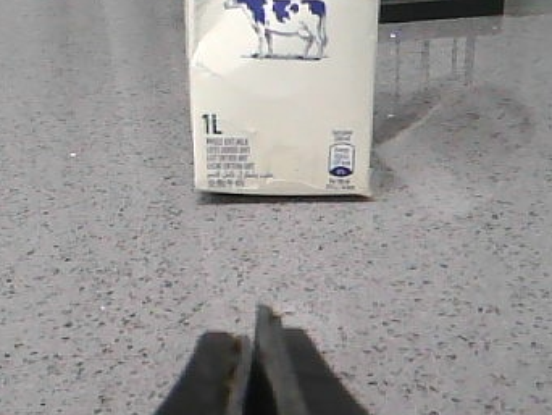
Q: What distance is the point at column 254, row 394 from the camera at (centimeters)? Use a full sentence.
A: From the lens, the point at column 254, row 394 is about 11.0 cm away.
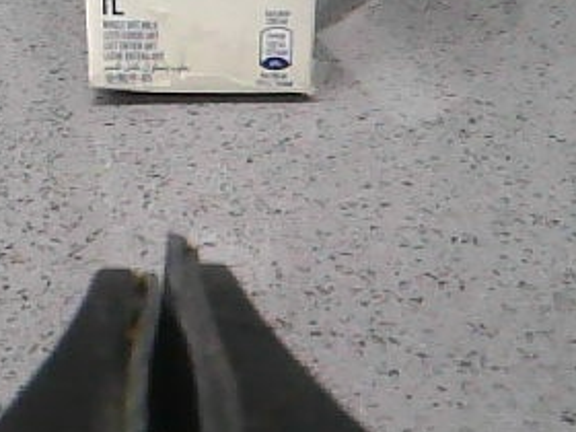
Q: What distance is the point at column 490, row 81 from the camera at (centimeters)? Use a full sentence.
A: From the lens, the point at column 490, row 81 is about 35.0 cm away.
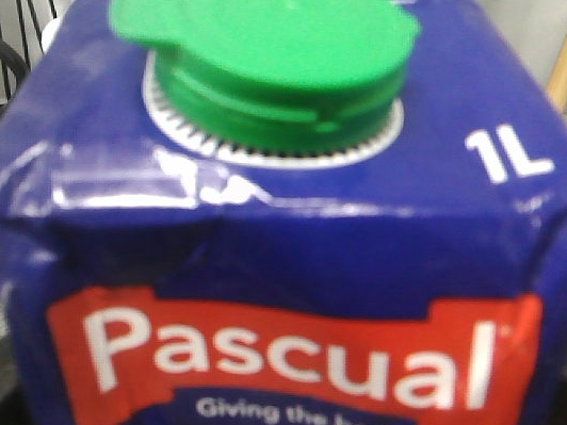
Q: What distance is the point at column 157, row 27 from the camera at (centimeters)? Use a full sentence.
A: From the lens, the point at column 157, row 27 is about 5.4 cm away.
